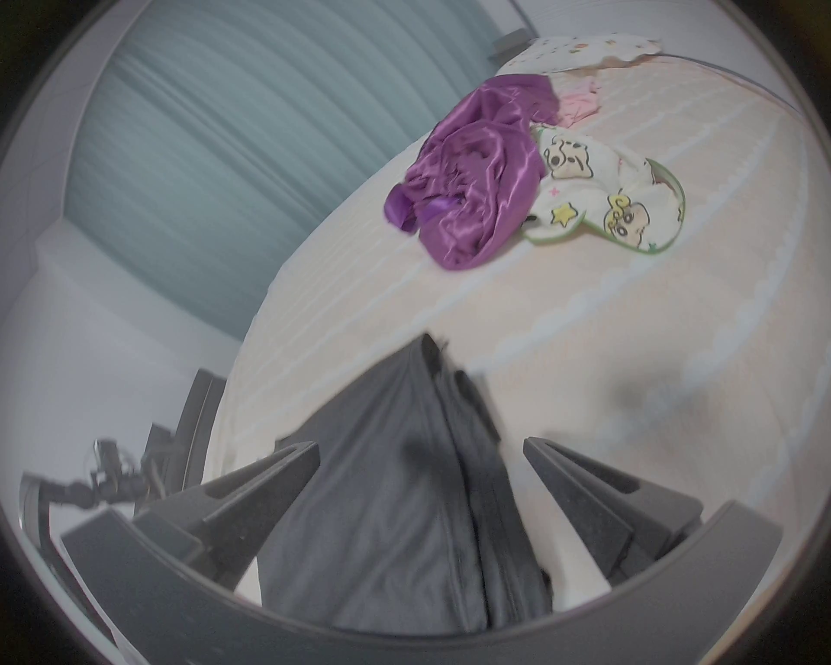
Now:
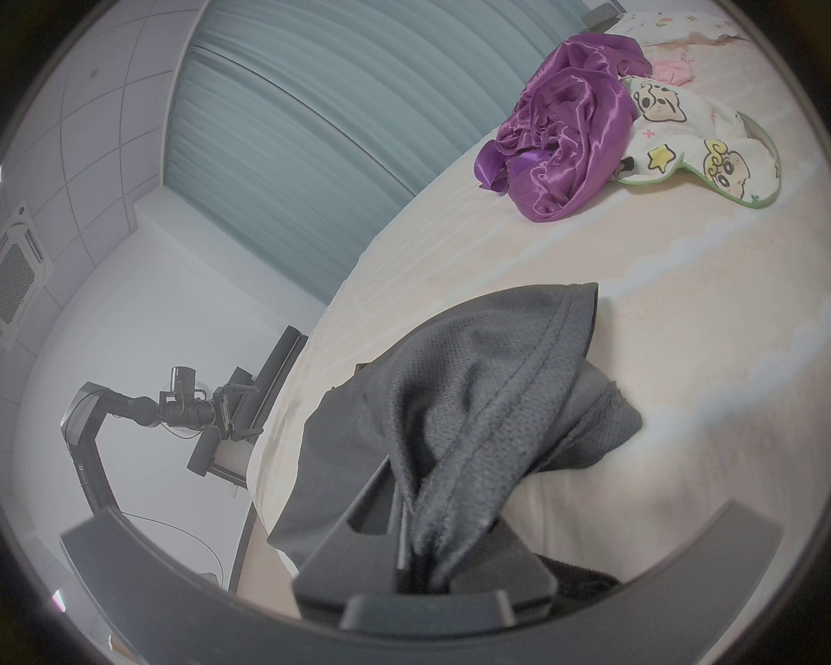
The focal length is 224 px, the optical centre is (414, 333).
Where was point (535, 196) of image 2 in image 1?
[445, 248]
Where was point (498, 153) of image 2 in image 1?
[407, 198]
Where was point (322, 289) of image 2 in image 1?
[231, 322]
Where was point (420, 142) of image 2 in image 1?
[327, 165]
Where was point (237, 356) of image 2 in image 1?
[151, 415]
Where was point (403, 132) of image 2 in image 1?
[310, 155]
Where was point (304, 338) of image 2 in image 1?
[219, 382]
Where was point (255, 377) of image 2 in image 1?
[174, 432]
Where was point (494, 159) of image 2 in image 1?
[403, 201]
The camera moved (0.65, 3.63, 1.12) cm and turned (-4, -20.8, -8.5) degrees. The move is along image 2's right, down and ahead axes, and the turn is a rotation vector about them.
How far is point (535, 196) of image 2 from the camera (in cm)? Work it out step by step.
In image 1: (445, 248)
Lens distortion: too large to triangulate
Depth by eye ~ 16.8 cm
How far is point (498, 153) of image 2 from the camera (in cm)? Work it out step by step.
In image 1: (407, 198)
Lens distortion: too large to triangulate
Depth by eye ~ 23.9 cm
